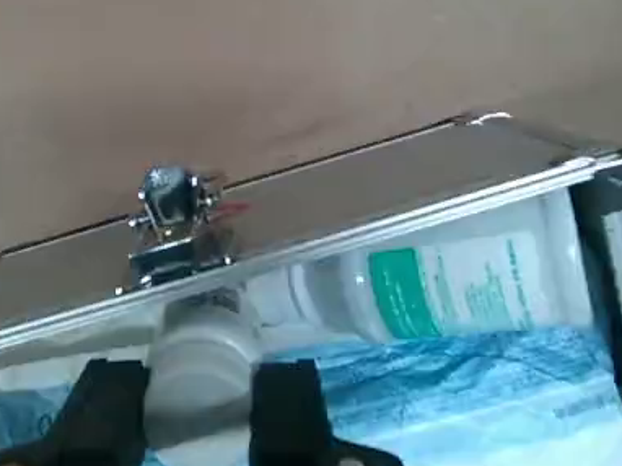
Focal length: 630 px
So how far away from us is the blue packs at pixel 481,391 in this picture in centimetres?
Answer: 19.2 centimetres
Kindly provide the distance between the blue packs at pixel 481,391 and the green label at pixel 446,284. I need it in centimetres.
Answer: 3.7 centimetres
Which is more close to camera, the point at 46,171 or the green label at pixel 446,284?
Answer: The green label at pixel 446,284
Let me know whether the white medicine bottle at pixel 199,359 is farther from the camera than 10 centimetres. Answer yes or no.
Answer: Yes
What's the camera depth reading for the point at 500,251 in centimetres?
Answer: 17.3 centimetres
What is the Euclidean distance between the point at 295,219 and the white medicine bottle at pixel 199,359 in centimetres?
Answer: 6.3 centimetres
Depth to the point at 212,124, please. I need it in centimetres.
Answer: 26.9 centimetres
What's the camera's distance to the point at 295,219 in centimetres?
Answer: 18.6 centimetres
